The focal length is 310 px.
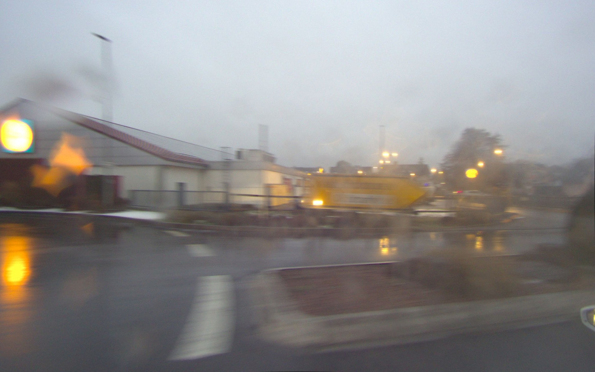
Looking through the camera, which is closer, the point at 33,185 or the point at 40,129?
the point at 33,185

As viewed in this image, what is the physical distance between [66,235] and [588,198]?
23041 millimetres

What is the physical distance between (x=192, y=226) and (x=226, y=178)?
16.2m

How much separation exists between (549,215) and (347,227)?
6.37 m

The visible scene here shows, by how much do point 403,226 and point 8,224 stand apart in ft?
70.5

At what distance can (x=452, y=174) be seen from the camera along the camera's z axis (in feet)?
13.0

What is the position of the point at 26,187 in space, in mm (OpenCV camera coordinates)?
(-14535, -68, 16244)

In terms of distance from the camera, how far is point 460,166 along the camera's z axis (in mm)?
3988

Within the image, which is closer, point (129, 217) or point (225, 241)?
point (225, 241)

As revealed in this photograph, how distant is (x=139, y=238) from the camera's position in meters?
22.2

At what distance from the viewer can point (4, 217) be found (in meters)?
17.3

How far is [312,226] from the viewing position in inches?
461

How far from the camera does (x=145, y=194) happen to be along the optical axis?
2204cm

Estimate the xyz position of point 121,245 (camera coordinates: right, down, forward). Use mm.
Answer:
(-12780, 3994, 21921)

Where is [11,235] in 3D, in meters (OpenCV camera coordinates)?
(-16.59, 2.59, 17.56)

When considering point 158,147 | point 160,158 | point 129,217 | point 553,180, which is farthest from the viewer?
point 553,180

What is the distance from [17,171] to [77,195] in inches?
152

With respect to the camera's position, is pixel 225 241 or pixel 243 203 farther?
pixel 243 203

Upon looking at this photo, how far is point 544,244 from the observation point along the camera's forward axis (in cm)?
570

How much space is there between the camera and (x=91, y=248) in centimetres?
1595

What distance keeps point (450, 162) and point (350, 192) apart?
137 cm

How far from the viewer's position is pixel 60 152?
2331 centimetres

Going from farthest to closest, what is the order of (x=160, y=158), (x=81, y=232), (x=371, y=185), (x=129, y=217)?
(x=160, y=158), (x=81, y=232), (x=129, y=217), (x=371, y=185)
